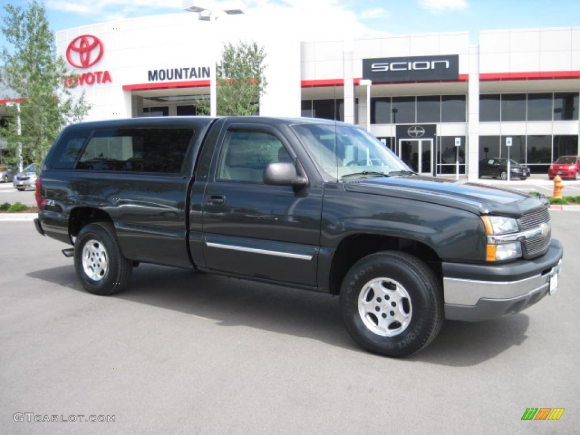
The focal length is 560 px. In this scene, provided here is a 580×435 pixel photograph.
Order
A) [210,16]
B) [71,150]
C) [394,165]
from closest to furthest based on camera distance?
1. [394,165]
2. [71,150]
3. [210,16]

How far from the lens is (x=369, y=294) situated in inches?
181

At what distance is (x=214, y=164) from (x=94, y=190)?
172 centimetres

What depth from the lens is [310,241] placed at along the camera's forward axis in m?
4.80

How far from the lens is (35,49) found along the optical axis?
60.7 ft

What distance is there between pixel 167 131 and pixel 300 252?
7.00 feet

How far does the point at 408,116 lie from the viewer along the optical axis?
3944 centimetres

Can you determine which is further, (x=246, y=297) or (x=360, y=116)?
(x=360, y=116)

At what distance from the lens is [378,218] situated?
4445mm

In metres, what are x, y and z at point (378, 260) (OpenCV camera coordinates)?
(0.70, 0.35, 4.48)

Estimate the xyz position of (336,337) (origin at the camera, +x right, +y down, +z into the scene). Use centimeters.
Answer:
(42, 108, 504)

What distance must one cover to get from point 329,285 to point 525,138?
38376mm

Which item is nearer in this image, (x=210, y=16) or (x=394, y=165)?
(x=394, y=165)

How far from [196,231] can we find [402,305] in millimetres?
2153

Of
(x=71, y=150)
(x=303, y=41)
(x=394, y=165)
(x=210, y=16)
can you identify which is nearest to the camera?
(x=394, y=165)

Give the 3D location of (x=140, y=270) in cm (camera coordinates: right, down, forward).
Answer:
(-212, 75, 796)

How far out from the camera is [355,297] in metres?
4.59

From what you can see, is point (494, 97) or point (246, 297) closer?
point (246, 297)

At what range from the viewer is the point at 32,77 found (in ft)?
60.9

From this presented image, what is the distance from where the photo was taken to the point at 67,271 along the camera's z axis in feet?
26.5

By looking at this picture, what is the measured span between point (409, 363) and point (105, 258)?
3721 millimetres

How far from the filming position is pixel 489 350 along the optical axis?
15.3ft

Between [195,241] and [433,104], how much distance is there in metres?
36.5
